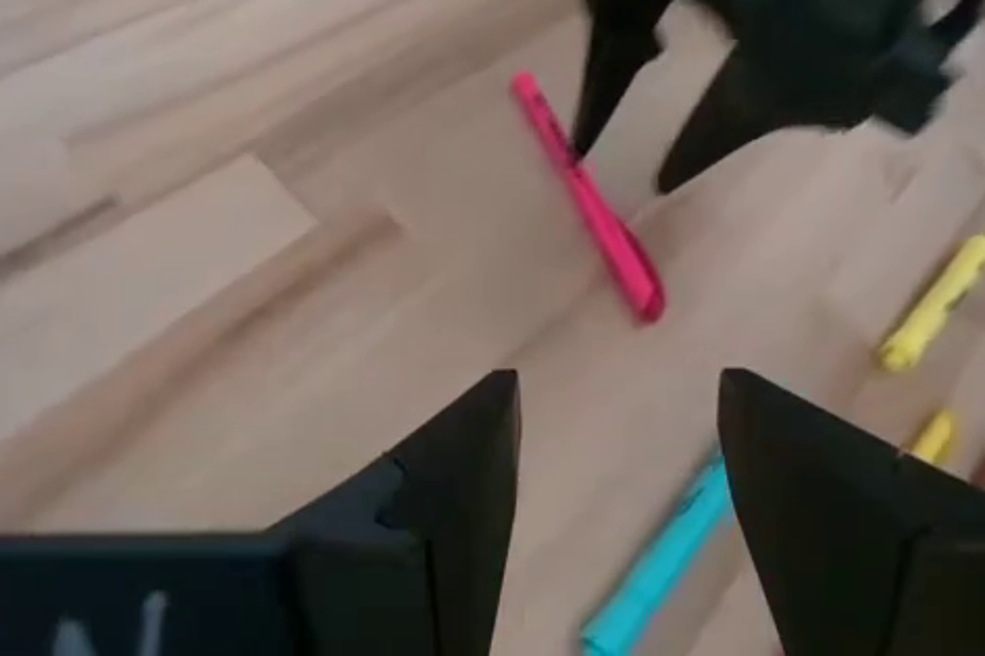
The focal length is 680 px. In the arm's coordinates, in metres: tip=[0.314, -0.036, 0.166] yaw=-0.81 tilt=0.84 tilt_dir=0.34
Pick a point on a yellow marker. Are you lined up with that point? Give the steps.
Yellow marker: at (925, 321)
Spot straight below the gripper: (405, 498)
Gap right in the picture ≈ 0.268 m
Gap up in the picture ≈ 0.101 m
Picture right, in the arm's axes = (cos(yaw), sin(yaw)) = (cos(-0.81), sin(-0.81)) = (0.689, -0.724)
Picture up, in the arm's axes = (-sin(yaw), cos(yaw)) = (0.724, 0.689)
Move = gap right × picture right + gap up × picture up = 0.268 × (0.689, -0.724) + 0.101 × (0.724, 0.689) = (0.258, -0.124) m
Target = tip + move = (0.314, -0.036) + (0.258, -0.124) = (0.572, -0.160) m
Length of the move = √(0.258² + (-0.124)²) = 0.286 m
Lined up (within 0.02 m)? 0.286 ≥ 0.02, so no
